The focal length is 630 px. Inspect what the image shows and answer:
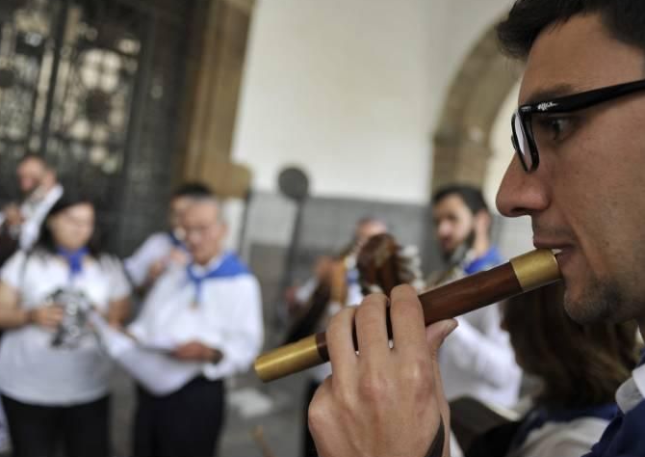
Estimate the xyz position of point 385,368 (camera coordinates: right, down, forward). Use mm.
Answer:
(72, 161, 730)

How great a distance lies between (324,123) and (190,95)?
2.14m

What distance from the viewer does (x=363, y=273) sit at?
176 cm

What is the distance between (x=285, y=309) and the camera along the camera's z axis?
629 cm

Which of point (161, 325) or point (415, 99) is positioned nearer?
point (161, 325)

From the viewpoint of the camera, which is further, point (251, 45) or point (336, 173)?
point (336, 173)

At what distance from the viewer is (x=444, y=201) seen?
3343 mm

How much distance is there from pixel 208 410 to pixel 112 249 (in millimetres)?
3371

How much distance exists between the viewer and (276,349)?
97 centimetres

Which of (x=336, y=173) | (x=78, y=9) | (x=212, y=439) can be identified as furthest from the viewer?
(x=336, y=173)

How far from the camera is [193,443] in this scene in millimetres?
2943

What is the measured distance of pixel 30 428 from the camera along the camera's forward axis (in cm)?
273

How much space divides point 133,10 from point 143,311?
3.76 meters

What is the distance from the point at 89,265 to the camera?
313 centimetres

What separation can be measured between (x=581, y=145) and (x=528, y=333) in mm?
864

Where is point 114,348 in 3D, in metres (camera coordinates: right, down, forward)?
(-0.92, 0.53, 2.78)

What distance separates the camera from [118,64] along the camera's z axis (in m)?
5.86

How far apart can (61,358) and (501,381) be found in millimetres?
1882

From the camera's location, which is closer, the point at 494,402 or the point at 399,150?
the point at 494,402

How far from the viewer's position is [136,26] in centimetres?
593

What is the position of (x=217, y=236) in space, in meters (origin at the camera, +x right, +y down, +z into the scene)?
(-0.54, 0.04, 3.19)

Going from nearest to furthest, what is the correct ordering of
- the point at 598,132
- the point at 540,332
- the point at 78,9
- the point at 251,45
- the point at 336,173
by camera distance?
the point at 598,132 < the point at 540,332 < the point at 78,9 < the point at 251,45 < the point at 336,173

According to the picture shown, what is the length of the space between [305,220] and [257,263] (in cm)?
70
